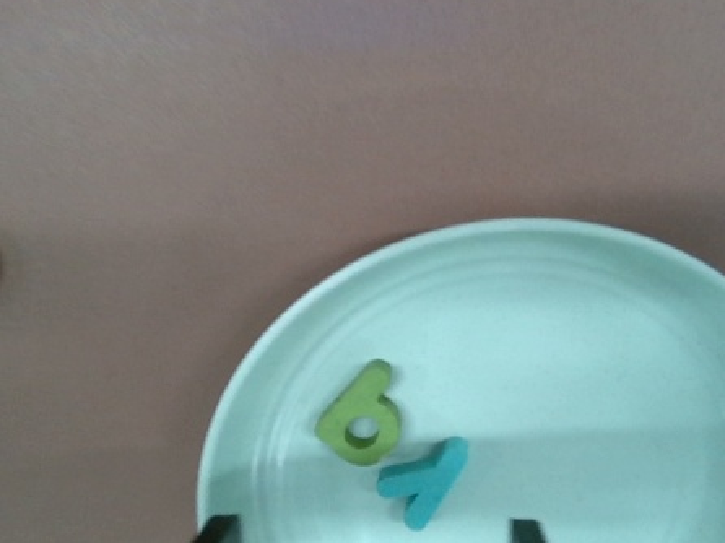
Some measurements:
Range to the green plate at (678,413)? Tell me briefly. 7.6 inches or so.
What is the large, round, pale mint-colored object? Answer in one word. Plate
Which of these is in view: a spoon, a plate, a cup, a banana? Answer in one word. Plate
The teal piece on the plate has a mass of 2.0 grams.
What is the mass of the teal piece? 2.0 grams
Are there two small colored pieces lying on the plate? Yes, there are two.
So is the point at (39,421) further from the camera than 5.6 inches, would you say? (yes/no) Yes
